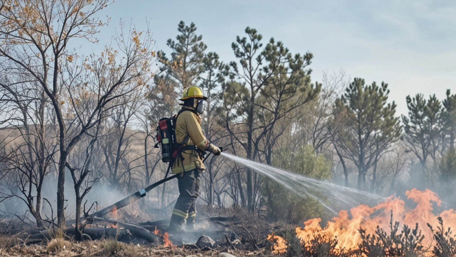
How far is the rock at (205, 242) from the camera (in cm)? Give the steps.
Opposite edges: (195, 243), (215, 243)
Actual size ≈ 32.9 cm
Size in pixels = 215 - 195 = 20 px
Focal length ≈ 410 px
Depth = focal length * actual size / size in pixels = 410 * 32.9 / 20 = 674.5 cm
